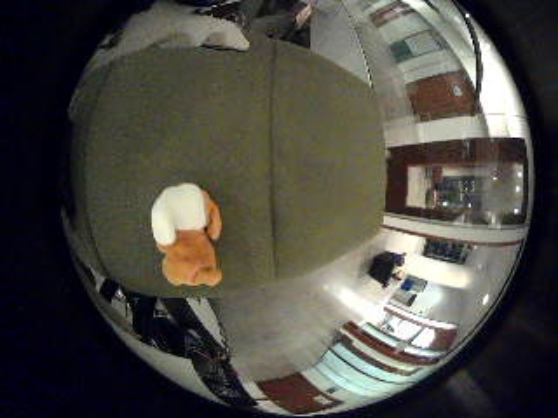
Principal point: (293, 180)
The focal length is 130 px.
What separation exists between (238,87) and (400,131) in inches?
69.84

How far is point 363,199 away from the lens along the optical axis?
0.449m

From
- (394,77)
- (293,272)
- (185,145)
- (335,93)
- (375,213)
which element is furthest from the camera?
(394,77)

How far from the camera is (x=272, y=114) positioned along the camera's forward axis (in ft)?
0.907

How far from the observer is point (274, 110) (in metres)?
0.278

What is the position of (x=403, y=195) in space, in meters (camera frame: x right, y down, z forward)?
(1.213, 0.212, 1.199)

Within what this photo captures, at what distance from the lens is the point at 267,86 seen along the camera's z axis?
268 mm

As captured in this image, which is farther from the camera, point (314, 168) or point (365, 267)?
point (365, 267)

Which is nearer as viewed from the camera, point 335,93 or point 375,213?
point 335,93

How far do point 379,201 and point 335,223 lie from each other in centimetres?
28.7

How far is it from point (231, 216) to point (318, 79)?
443mm

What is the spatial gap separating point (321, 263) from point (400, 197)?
4.650 feet

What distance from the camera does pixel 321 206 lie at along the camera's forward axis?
34.8cm

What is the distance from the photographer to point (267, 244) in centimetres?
27.5

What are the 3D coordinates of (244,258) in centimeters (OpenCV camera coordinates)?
(-11.3, 18.1, 24.9)

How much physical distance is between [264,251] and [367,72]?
2.501 metres

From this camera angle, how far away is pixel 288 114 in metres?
0.296

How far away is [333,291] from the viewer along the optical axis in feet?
3.419

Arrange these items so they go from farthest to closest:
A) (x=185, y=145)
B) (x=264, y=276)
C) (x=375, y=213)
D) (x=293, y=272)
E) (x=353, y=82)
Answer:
1. (x=375, y=213)
2. (x=353, y=82)
3. (x=293, y=272)
4. (x=264, y=276)
5. (x=185, y=145)

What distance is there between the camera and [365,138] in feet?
1.484

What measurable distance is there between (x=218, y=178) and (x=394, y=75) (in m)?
2.223

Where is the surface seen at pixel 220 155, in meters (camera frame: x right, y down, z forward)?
(-0.143, -0.041, 0.227)

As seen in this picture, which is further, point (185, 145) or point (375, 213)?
point (375, 213)
